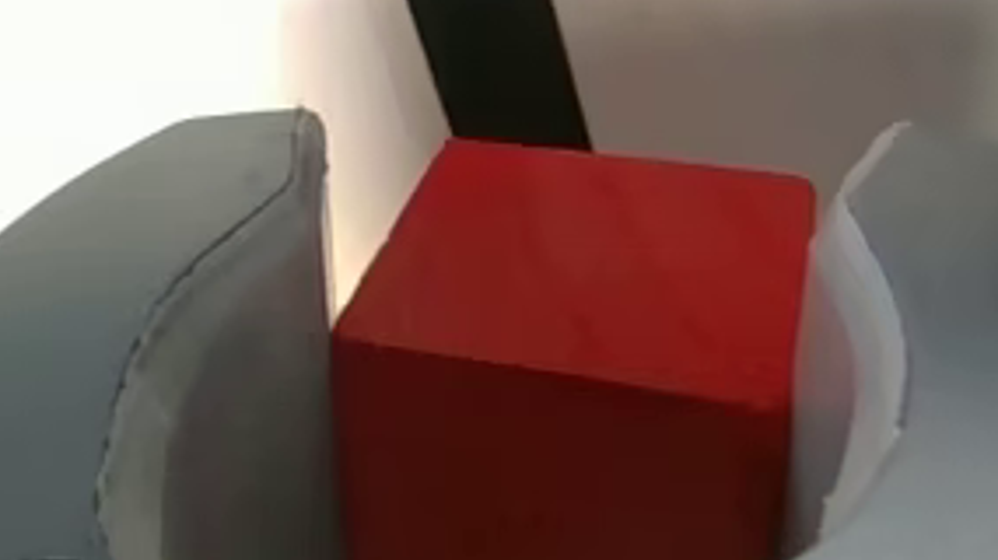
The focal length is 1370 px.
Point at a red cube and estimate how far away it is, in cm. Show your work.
Location: (569, 334)
Edge pixels: (335, 388), (788, 434)
Apparent span = √((788 − 335)² + (434 − 388)²) = 455 px
Real span ≈ 3.7 cm
Depth = focal length × real span / apparent span = 1370 × 3.7 / 455 = 11.1 cm
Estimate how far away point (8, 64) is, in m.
0.194
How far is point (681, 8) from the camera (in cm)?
16.7
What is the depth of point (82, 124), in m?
0.198
